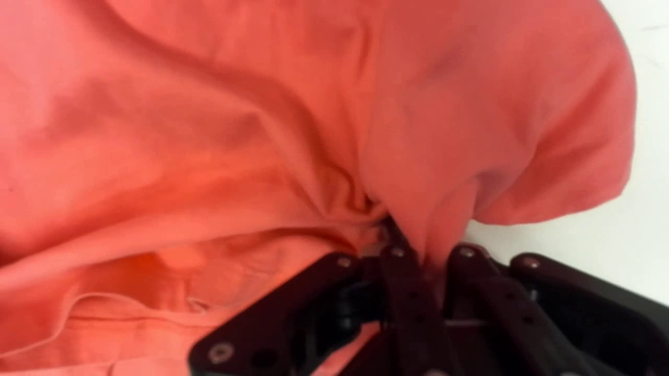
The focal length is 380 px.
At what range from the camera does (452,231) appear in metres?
0.14

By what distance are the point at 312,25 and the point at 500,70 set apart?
0.07 m

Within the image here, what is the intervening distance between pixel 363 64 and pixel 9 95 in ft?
0.43

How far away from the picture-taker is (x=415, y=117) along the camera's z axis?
5.57 inches

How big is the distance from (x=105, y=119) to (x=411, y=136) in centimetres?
11.6

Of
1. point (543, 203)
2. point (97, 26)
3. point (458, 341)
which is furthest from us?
point (543, 203)

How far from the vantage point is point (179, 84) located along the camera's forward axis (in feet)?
0.46

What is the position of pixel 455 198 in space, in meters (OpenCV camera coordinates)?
(0.043, 0.003, 0.139)

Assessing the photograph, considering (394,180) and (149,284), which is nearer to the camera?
(394,180)

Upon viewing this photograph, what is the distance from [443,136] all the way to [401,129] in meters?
0.02

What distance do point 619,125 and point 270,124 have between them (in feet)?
0.44

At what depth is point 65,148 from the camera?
0.492 feet

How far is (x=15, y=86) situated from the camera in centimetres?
14.0

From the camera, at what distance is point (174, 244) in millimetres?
156

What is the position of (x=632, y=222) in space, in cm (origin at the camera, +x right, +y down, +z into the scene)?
(15.6, 1.7, 20.3)

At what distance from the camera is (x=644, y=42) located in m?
0.18

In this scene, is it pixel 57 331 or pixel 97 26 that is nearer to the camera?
pixel 97 26

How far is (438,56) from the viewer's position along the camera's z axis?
142 millimetres

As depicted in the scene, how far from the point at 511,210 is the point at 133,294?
0.16 metres

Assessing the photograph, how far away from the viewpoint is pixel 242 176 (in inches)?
6.27

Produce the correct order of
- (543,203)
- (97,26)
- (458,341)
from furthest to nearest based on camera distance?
(543,203), (97,26), (458,341)

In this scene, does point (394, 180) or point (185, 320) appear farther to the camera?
point (185, 320)

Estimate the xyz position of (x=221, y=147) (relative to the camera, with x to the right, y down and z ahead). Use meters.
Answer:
(-0.047, -0.017, 0.156)
